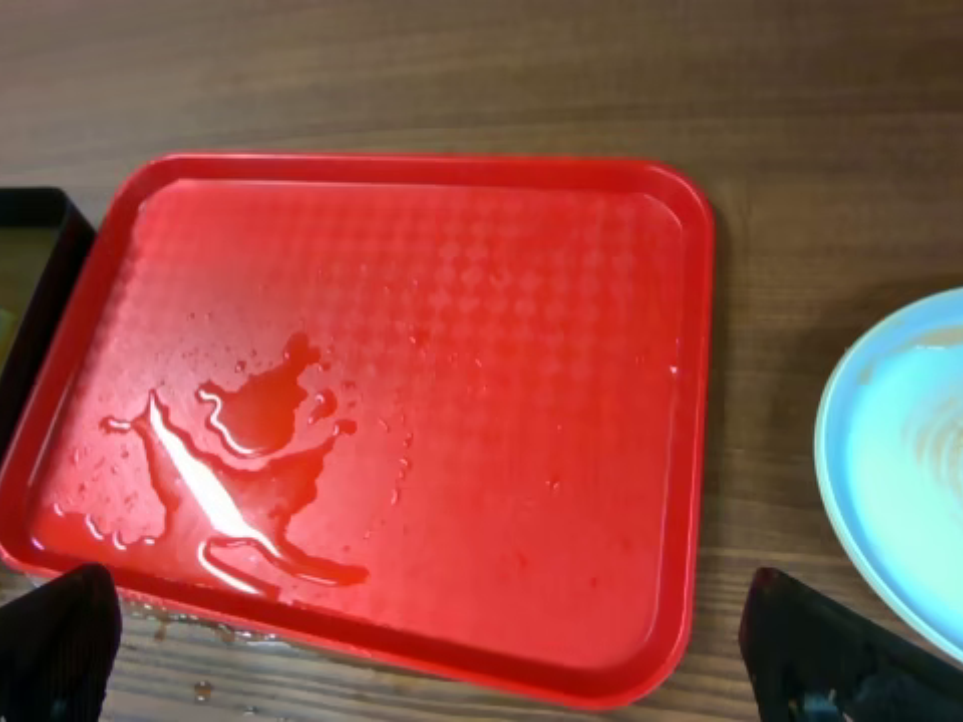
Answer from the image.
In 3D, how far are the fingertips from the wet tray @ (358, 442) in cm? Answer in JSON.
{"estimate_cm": 28.2}
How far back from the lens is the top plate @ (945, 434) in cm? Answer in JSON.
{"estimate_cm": 30.8}
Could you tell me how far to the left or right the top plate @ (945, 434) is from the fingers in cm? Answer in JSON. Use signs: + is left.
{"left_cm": -24.6}
